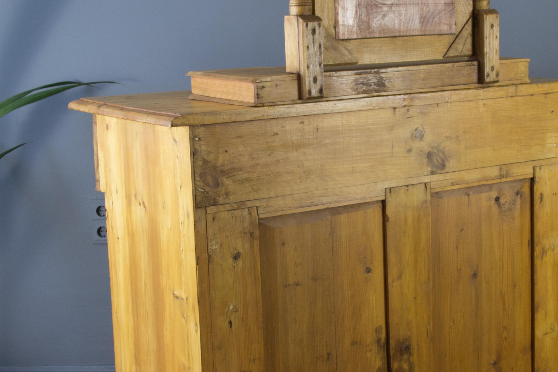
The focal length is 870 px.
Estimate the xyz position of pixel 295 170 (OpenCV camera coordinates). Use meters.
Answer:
(0.04, -0.04, 2.06)

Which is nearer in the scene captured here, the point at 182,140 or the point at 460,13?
the point at 182,140

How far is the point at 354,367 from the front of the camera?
2223 mm

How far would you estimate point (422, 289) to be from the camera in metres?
2.28

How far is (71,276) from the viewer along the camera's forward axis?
3224 millimetres

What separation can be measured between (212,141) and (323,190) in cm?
32

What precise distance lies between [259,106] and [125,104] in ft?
1.18

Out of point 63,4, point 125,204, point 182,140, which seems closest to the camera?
point 182,140

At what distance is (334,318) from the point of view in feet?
7.17

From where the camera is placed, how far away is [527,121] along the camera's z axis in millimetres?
2382

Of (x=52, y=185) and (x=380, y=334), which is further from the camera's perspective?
(x=52, y=185)

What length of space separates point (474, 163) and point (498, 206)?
0.53ft

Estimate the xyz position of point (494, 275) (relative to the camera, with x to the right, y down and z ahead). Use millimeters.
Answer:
(603, 249, 2411)

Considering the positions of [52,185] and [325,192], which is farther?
[52,185]

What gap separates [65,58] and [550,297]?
1.83 m

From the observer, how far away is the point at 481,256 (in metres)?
2.38

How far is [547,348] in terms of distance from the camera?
2.53 meters

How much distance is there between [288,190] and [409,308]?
49 cm

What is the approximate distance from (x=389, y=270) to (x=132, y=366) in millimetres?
754

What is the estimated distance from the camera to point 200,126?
192 cm

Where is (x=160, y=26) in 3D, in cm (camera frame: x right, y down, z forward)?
(-41, -55, 307)

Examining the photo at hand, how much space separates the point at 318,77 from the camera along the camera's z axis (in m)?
2.08

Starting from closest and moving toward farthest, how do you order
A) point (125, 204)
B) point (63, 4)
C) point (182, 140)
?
point (182, 140) → point (125, 204) → point (63, 4)
